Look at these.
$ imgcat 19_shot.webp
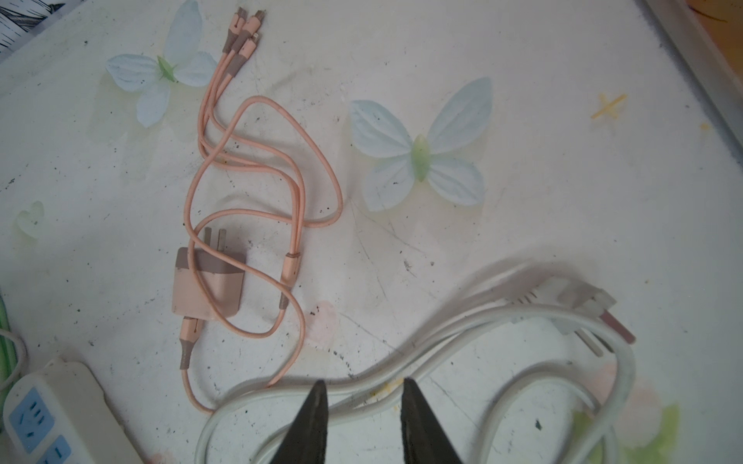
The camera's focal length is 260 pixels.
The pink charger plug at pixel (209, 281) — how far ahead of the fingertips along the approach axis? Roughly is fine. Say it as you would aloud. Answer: nine centimetres
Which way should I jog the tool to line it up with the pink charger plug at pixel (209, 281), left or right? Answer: left
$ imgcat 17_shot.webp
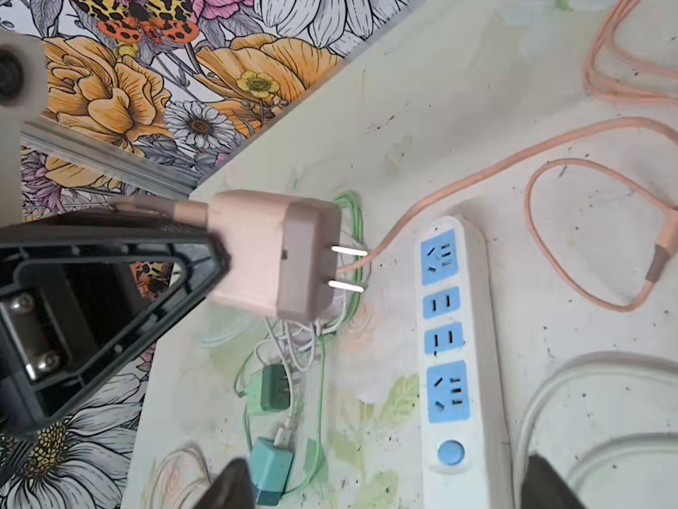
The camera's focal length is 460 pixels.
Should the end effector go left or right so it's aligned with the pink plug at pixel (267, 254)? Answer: left
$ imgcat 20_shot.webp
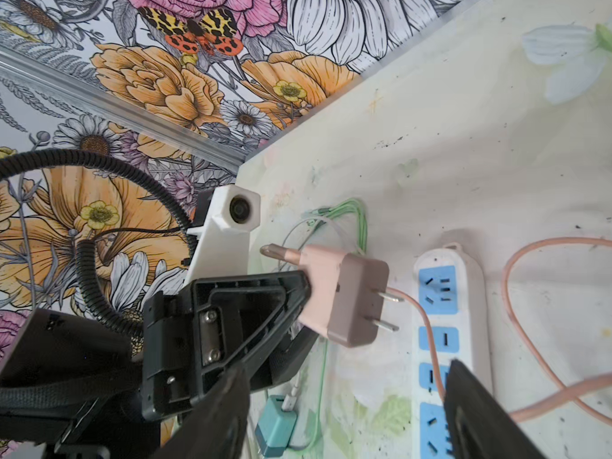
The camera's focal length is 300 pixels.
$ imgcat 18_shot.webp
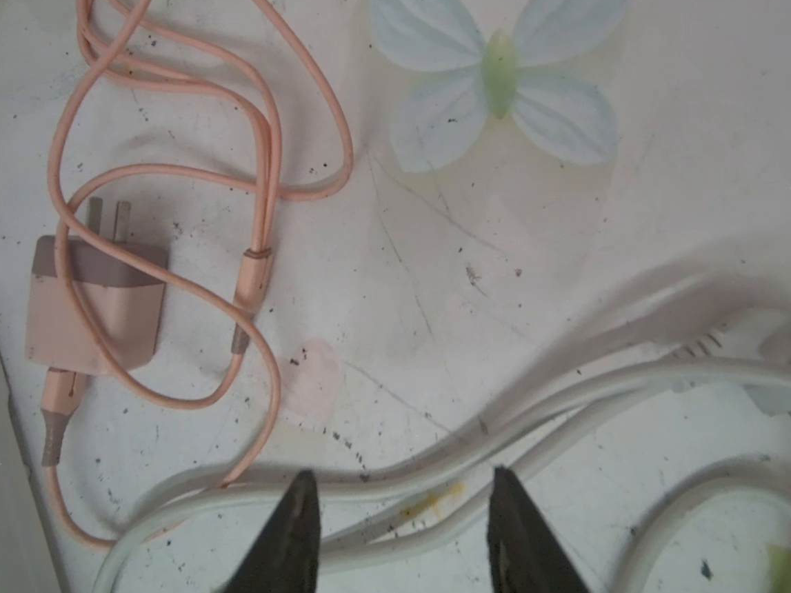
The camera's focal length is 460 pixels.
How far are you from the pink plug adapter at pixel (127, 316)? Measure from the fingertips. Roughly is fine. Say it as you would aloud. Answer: thirteen centimetres
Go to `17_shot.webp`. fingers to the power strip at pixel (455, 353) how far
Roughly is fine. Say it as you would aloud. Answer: twenty-two centimetres
